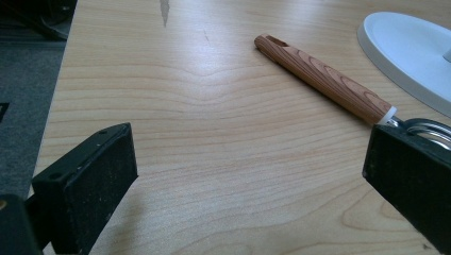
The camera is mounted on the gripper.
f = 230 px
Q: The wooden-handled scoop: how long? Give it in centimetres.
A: 12.2 centimetres or so.
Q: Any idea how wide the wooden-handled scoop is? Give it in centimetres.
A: Probably around 1.9 centimetres.
